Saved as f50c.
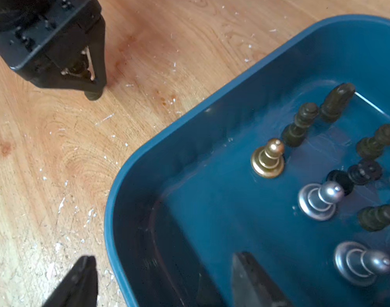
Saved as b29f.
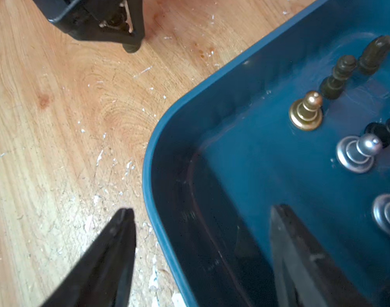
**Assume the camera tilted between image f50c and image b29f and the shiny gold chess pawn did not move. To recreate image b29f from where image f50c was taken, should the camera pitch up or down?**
Down

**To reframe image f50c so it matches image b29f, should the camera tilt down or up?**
Down

